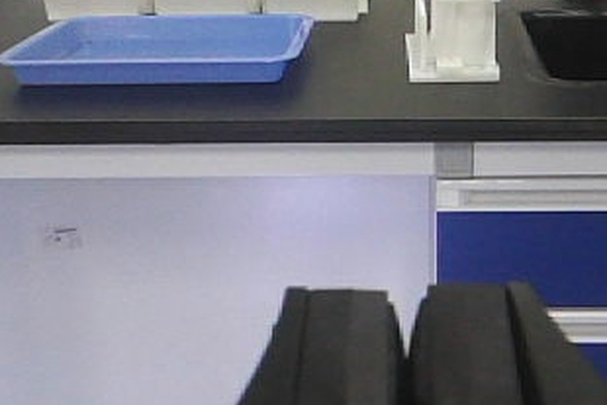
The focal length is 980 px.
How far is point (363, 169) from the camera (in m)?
0.964
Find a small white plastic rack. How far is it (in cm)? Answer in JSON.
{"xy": [451, 49], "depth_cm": 107.4}
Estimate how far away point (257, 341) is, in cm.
142.6
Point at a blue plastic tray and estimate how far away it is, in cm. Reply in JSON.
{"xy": [73, 61], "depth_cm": 103.7}
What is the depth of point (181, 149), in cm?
95.4
